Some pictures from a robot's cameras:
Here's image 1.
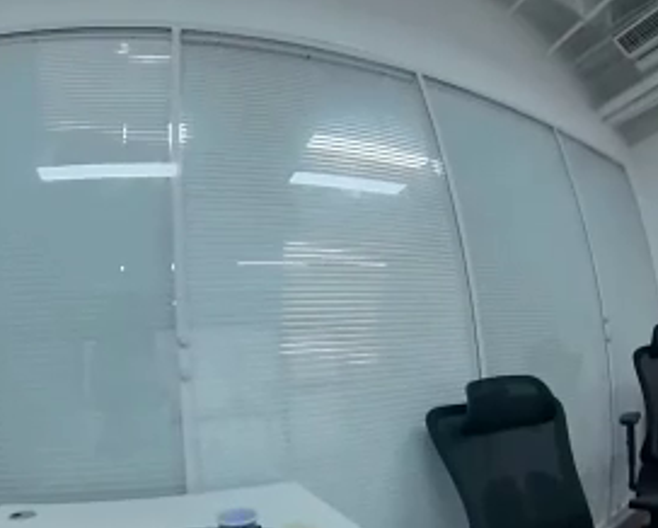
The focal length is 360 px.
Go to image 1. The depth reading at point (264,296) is 1.03 m.
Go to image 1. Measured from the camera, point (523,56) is 2.37 m away.
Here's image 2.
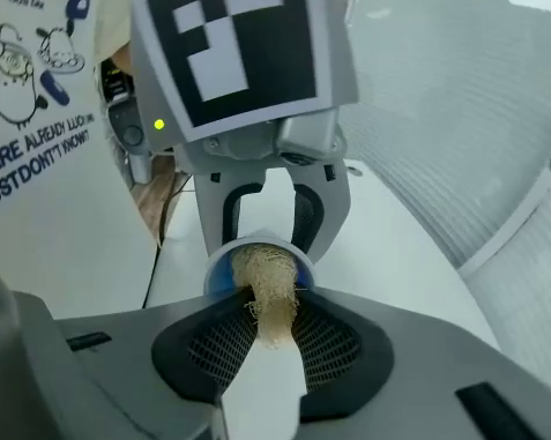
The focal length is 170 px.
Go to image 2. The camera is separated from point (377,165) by 0.60 m.
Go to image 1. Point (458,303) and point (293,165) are 0.75 m apart.
